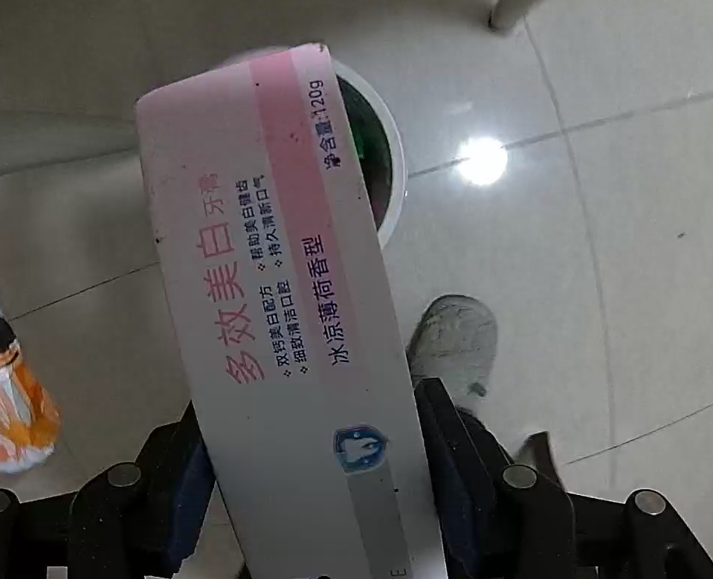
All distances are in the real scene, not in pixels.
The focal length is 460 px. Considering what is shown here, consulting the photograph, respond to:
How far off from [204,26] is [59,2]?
1.135ft

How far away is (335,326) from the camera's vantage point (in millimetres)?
84

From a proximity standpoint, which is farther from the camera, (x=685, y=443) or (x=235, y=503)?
(x=685, y=443)

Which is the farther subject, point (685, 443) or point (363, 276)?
point (685, 443)

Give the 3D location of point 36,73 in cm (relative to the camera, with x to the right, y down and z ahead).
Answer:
(-61.0, -41.3, 64.8)

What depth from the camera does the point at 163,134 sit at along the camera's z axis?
8.3 cm

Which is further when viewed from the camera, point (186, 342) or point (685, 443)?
point (685, 443)

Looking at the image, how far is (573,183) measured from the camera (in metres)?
0.61

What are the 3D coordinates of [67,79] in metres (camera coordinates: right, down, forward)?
(-0.520, -0.379, 0.646)

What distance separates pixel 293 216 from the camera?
0.274 ft

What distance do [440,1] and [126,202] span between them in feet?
1.86

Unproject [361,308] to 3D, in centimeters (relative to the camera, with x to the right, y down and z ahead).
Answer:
(0.1, 0.3, 8.4)

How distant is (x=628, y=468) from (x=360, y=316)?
36.03 inches

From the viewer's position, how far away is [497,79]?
1.930 ft

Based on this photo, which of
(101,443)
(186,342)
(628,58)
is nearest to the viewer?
(186,342)

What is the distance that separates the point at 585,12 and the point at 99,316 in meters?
0.94

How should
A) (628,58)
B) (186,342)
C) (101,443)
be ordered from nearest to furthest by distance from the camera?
1. (186,342)
2. (628,58)
3. (101,443)

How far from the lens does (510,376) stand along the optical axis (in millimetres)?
703

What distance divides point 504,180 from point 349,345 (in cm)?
60.4

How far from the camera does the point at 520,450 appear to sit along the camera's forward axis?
742mm

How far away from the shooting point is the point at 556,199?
2.039 ft

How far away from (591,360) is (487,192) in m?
0.33

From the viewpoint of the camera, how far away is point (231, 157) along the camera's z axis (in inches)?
3.28
